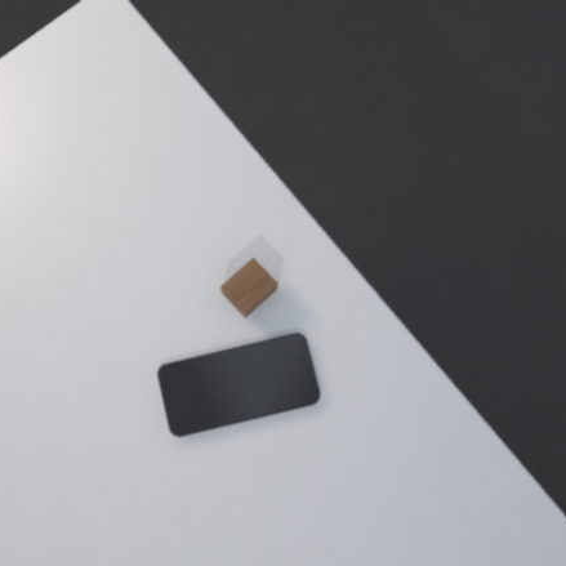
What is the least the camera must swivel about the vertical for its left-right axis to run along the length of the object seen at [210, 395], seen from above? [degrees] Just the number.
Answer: 14
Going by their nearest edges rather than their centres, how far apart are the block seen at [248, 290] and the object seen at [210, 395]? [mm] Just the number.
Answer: 27
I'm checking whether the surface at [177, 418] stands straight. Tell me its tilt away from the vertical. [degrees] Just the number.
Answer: 90
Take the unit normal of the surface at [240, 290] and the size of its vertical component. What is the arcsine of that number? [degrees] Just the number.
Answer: 90
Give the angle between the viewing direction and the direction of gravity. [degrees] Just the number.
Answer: 12
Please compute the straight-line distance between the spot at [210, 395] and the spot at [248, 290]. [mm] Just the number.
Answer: 110
